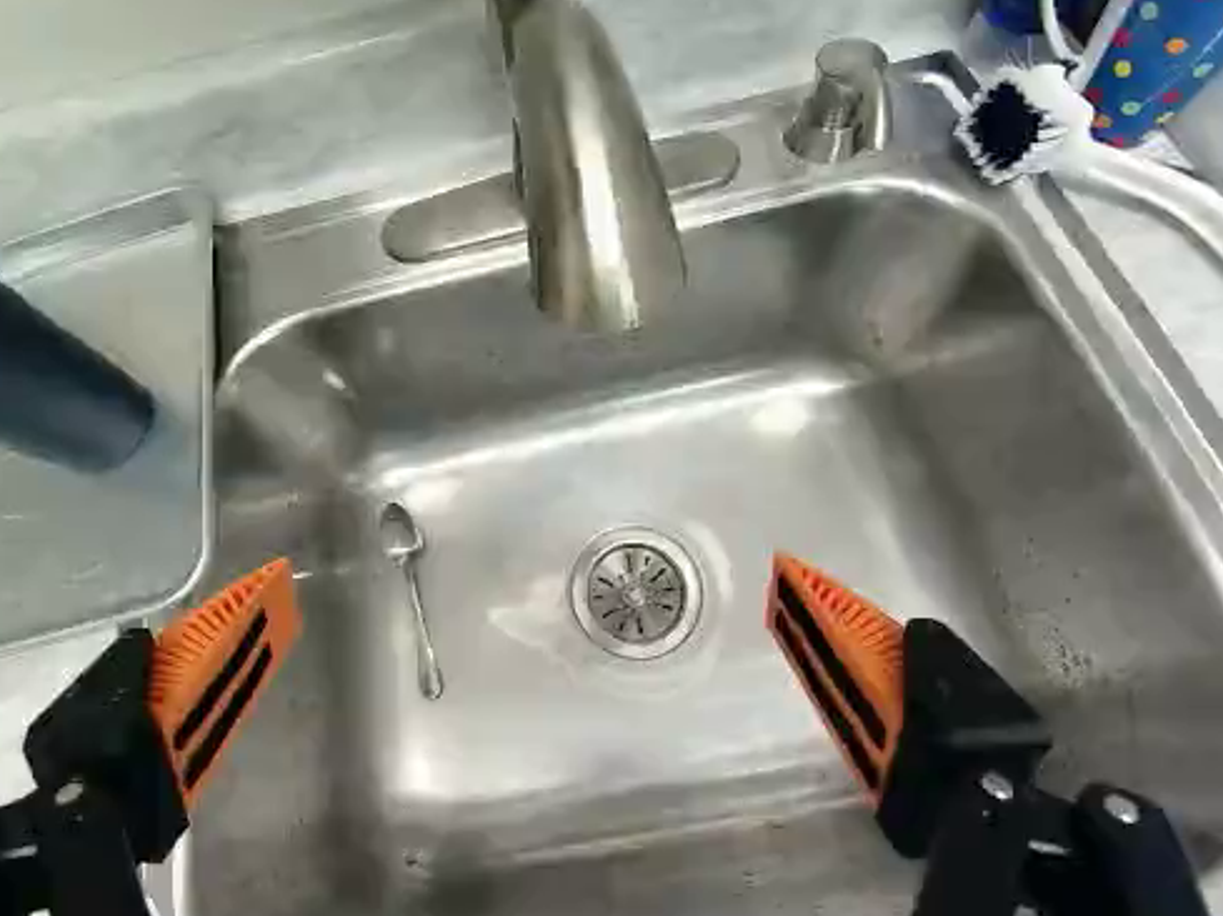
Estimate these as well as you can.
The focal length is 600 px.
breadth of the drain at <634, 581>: 11.3cm.
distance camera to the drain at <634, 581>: 53.2cm.
